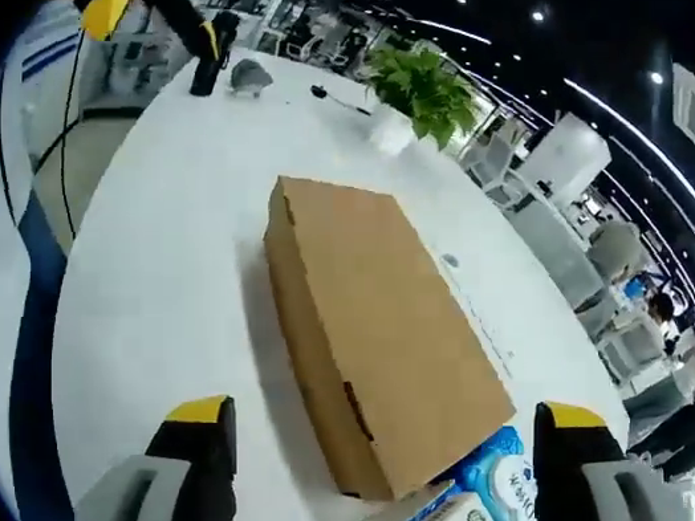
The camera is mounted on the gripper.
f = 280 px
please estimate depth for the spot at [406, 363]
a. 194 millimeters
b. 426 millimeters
a
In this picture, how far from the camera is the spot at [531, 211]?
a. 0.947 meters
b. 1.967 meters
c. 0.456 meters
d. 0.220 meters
a
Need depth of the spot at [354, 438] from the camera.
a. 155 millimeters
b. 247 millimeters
a
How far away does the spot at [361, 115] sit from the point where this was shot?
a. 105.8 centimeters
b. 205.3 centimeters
a
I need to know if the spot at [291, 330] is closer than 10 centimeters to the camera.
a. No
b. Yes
a
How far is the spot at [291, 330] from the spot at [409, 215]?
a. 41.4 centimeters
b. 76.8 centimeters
a
